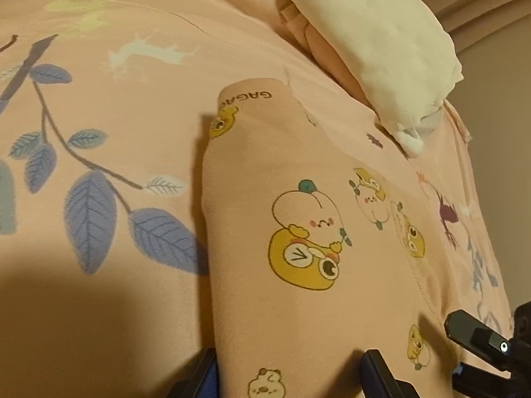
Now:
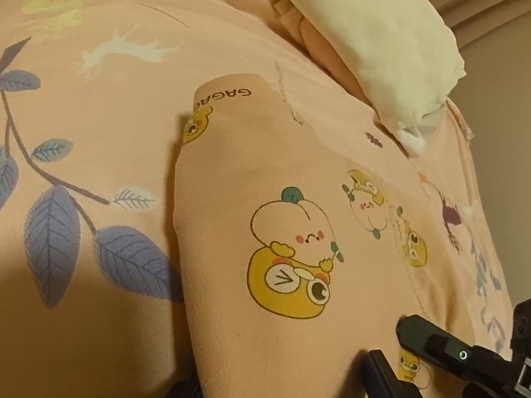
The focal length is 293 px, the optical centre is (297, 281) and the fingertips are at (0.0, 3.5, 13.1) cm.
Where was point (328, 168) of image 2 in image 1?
[337, 165]
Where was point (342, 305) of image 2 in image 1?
[350, 282]
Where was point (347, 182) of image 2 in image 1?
[353, 179]
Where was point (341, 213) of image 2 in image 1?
[348, 205]
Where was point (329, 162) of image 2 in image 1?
[338, 160]
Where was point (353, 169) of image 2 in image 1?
[358, 167]
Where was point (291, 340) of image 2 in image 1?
[305, 307]
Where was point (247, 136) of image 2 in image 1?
[269, 134]
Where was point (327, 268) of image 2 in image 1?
[336, 249]
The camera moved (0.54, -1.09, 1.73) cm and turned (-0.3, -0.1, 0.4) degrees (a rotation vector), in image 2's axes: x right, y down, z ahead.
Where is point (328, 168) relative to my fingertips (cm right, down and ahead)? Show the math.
In image 1: (337, 165)
Lens distortion: small
With the camera's turn undone = (337, 165) rotated by (0.3, 0.1, -0.4) degrees = (337, 163)
Shift in x = 337 - 328 = 9 px, too small to triangulate
Depth by eye ≈ 14.2 cm
Right of the camera ≈ 1.6 cm
Down from the camera ≈ -5.8 cm
Offset = (right, down, depth) - fingertips = (1.6, -5.8, 14.2) - (0.0, 3.5, 13.1) = (1.6, -9.3, 1.1) cm
If I closed now, would that point be between the fingertips? no
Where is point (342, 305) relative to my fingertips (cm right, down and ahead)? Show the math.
In image 1: (350, 282)
Lens distortion: small
With the camera's turn undone = (350, 282) rotated by (0.3, 0.1, -0.4) degrees = (351, 280)
Shift in y = 280 - 305 = -25 px
Pixels from centre = 280 - 281 = -1 px
Depth = (focal length * move down - pixels from centre * move ahead) / shift = (293 * (-1.09) - (-1) * 1.73) / (-25) = (-319.37 - (-1.73)) / (-25) = -317.64 / (-25) = 12.7 cm
Right of the camera = (x - centre x) * depth / focal length = (342 - 297) * 12.7 / 293 = 2.0 cm
Down from the camera = (y - centre y) * depth / focal length = (305 - 281) * 12.7 / 293 = 1.0 cm
Offset = (right, down, depth) - fingertips = (2.0, 1.0, 12.7) - (0.0, 3.5, 13.1) = (2.0, -2.5, -0.4) cm
If I closed now, would that point be between the fingertips? no
